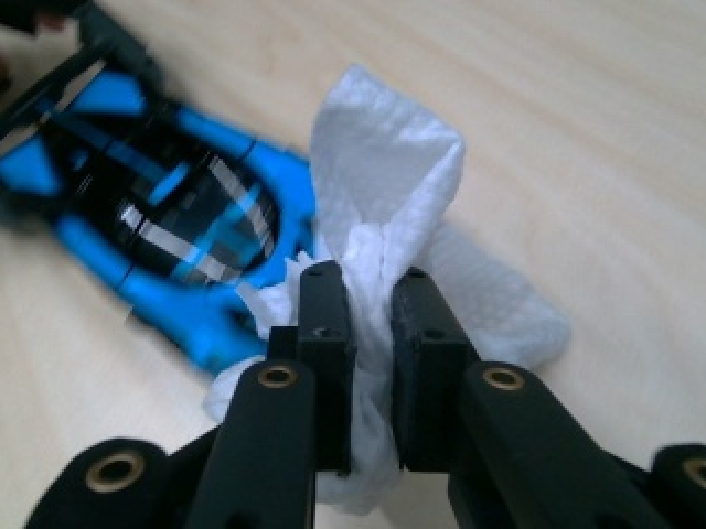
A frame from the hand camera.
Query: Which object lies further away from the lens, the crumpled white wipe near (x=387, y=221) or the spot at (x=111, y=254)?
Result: the spot at (x=111, y=254)
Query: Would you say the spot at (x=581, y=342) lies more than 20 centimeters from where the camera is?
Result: no
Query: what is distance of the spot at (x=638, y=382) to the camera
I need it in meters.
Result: 0.119 meters
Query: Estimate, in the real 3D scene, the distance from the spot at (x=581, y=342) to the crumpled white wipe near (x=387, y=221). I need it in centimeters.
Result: 6.1 centimeters
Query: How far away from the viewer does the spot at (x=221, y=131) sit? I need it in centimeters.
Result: 14.9 centimeters
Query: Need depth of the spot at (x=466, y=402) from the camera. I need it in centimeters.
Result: 6.8 centimeters
